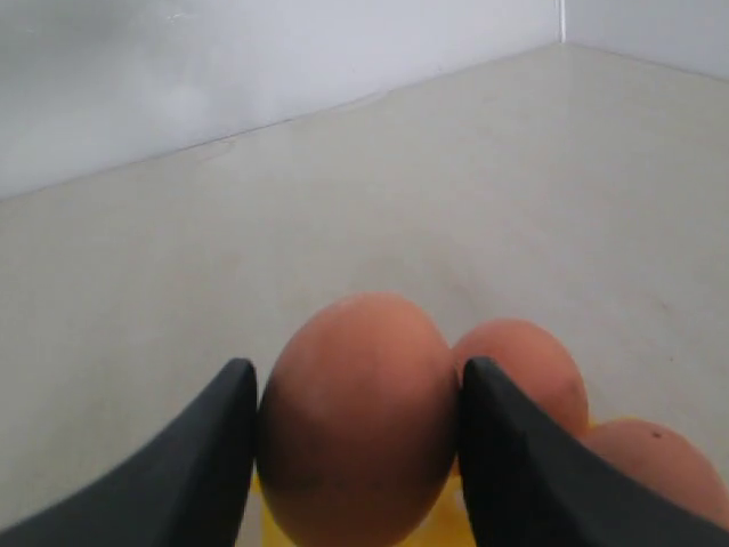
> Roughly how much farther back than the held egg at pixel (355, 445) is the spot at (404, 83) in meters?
0.537
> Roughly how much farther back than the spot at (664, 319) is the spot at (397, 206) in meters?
0.147
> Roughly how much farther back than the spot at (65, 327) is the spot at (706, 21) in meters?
0.108
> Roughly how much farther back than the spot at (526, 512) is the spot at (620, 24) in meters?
0.479
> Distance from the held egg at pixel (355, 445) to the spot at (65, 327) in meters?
0.310
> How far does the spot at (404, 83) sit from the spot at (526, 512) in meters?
0.612
